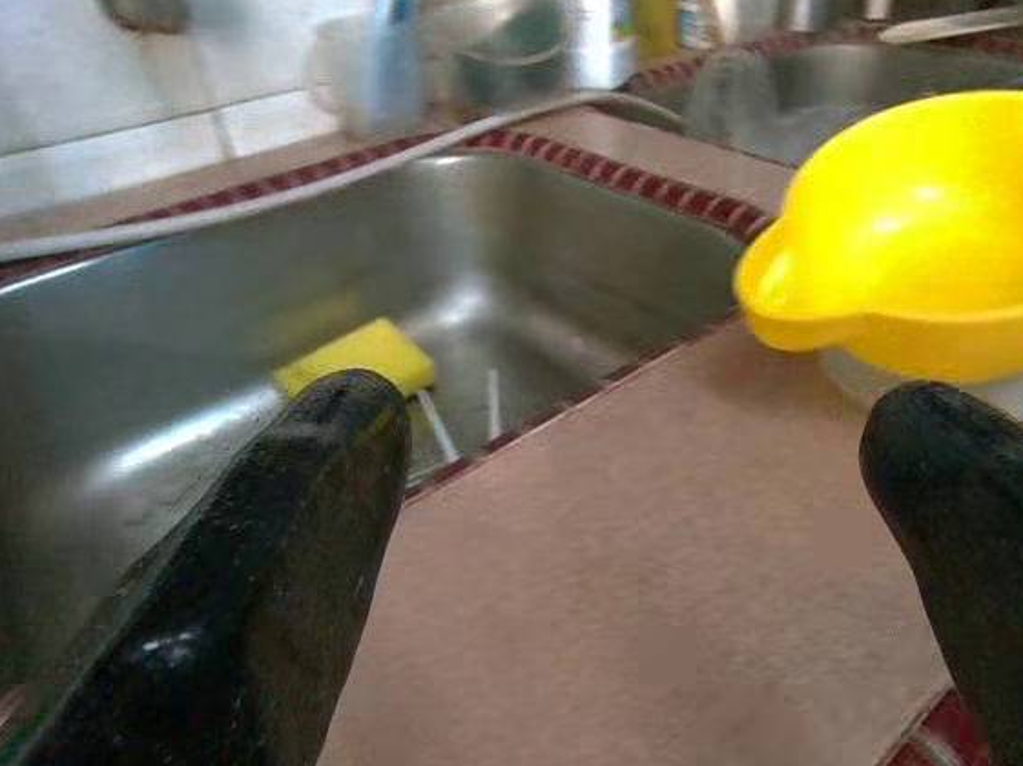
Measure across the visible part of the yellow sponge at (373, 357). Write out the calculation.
Physical size: about 9.2 cm
Endpoints: (303, 356), (429, 358)
Size in pixels = sqrt((429 - 303)^2 + (358 - 356)^2) = 126 px
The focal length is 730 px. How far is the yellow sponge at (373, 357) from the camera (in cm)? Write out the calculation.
Distance = focal length * physical size / size in pixels = 730 * 9.2 / 126 = 53.3 cm
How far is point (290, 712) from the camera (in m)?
0.067
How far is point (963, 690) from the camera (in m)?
0.079
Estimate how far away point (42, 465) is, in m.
0.430
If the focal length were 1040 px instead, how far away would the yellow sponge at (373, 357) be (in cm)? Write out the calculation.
Distance = focal length * physical size / size in pixels = 1040 * 9.2 / 126 = 75.9 cm
